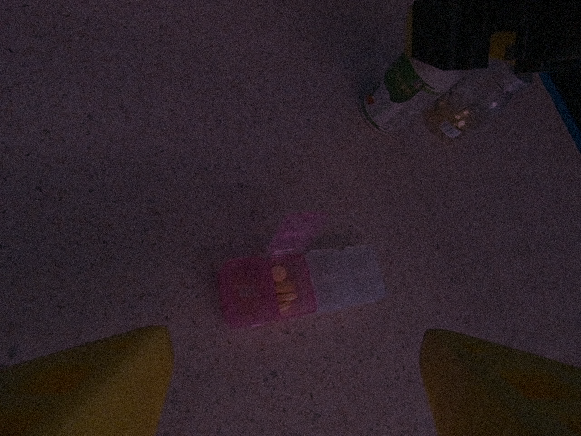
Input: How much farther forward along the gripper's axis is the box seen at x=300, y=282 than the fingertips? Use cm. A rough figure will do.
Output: 11 cm
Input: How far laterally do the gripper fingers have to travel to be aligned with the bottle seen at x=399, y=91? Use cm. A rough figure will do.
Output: 9 cm to the right
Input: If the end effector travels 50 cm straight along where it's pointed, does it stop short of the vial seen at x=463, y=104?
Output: no
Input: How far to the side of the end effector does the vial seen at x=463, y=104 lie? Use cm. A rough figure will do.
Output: 17 cm to the right
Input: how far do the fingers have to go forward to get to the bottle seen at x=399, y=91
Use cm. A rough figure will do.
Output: 25 cm
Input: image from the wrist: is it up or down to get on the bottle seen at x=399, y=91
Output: up
